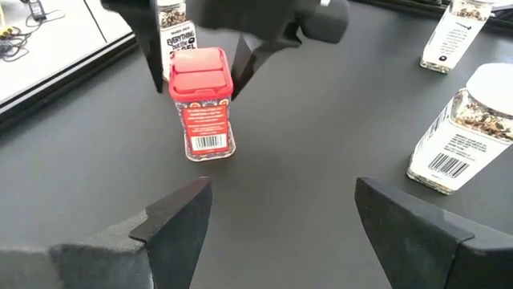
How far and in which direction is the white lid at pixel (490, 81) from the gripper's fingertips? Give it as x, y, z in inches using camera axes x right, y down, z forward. 5.9, -2.5, 2.7
